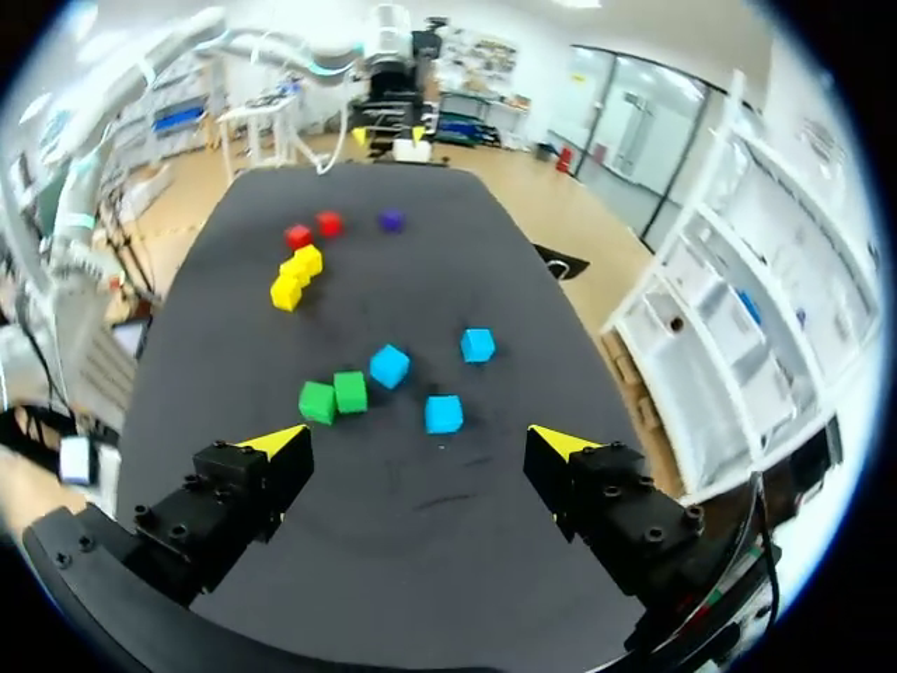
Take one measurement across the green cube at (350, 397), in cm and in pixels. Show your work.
True size ~ 4.3 cm
Opposite edges: (347, 371), (353, 413)
Size in the image = sqrt((353 - 347)**2 + (413 - 371)**2) = 42 px
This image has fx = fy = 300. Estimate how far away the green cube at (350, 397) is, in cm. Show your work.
Depth = focal length * true size / size in the image = 300 * 4.3 / 42 = 30.7 cm
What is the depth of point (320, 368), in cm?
32.1
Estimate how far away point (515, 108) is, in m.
3.521
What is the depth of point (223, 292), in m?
0.361
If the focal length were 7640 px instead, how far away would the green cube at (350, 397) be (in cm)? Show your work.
Depth = focal length * true size / size in the image = 7640 * 4.3 / 42 = 782.2 cm
